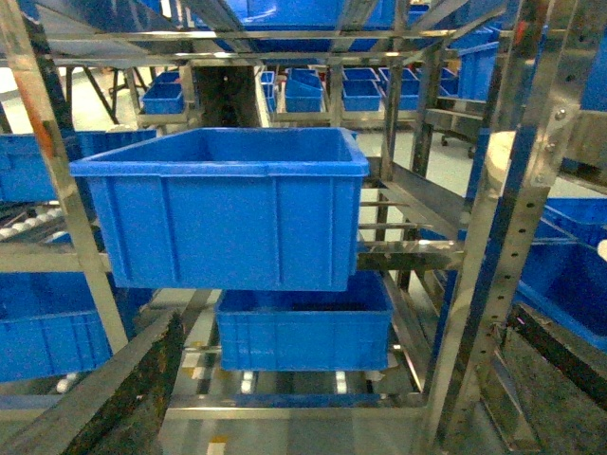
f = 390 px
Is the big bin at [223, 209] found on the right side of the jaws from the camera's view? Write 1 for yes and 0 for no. 0
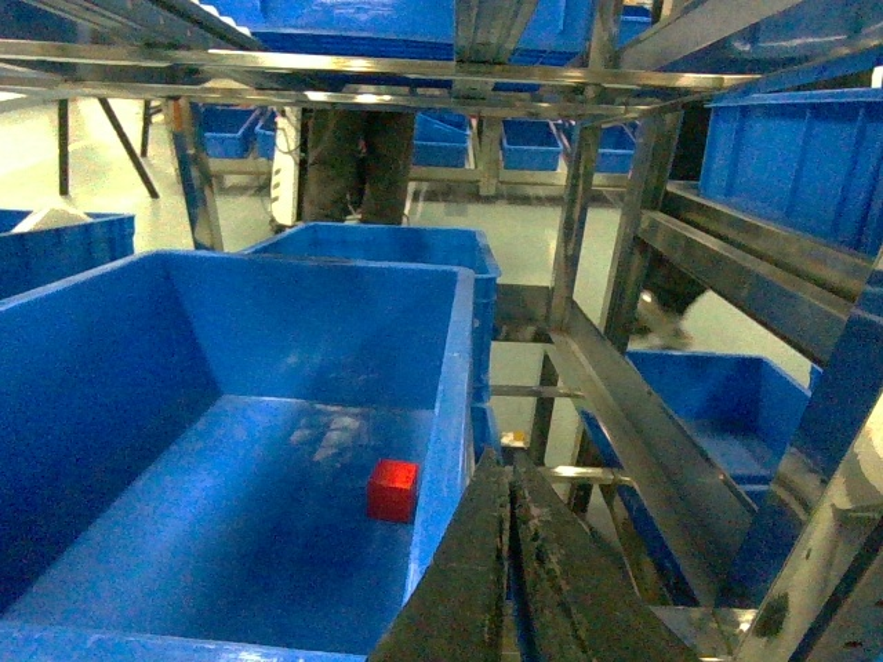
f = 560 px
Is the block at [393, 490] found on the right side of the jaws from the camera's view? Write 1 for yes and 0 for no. 0
